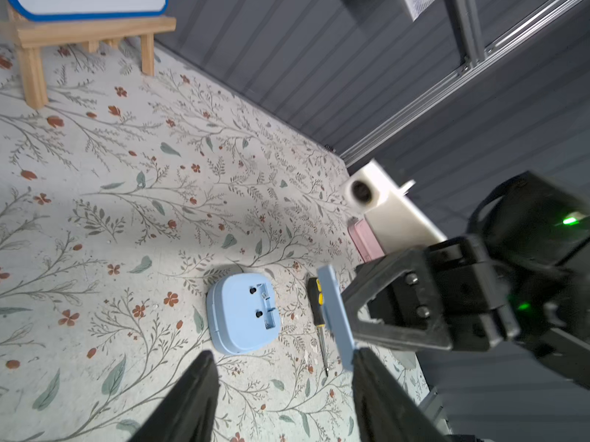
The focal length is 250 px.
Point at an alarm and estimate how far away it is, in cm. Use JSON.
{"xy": [241, 315], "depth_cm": 30.4}
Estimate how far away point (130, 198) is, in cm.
30.7
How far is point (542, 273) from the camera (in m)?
0.20
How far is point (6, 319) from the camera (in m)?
0.20
